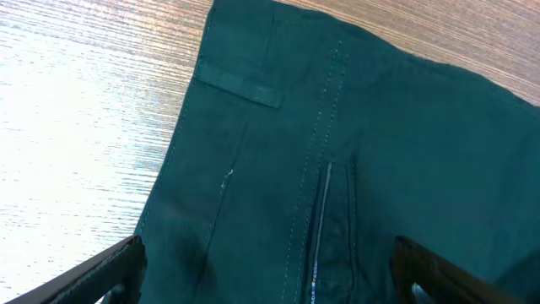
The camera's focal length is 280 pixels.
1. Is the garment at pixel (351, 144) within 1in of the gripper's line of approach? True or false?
False
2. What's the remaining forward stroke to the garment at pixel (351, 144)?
11cm or so.
